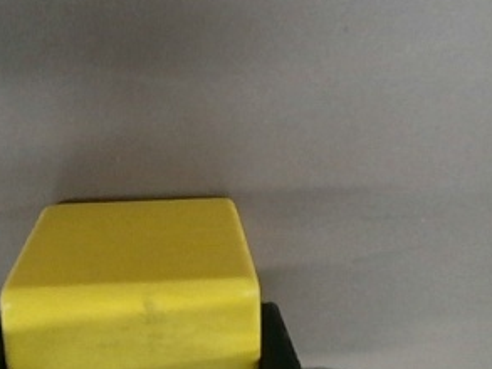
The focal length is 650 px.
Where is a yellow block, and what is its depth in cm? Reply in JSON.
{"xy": [133, 334], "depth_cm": 12.6}
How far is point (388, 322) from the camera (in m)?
0.177
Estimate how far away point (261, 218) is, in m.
0.169
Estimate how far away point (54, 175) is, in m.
0.166
